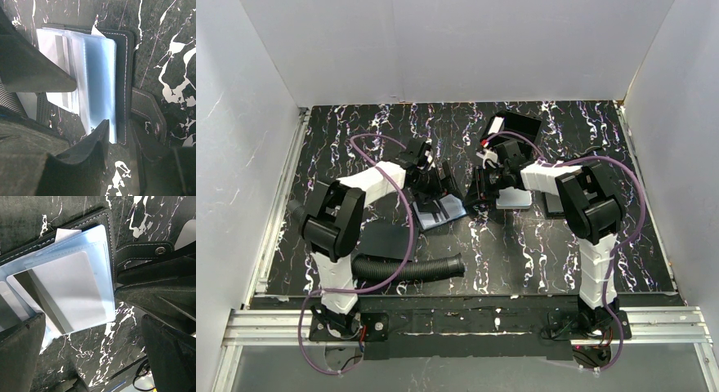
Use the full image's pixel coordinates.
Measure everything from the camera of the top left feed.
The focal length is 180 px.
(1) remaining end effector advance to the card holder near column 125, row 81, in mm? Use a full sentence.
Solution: Along the tool axis, the card holder near column 125, row 81 sits beyond the tool tip by 19 mm.
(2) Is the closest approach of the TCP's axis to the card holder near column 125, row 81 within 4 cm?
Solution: yes
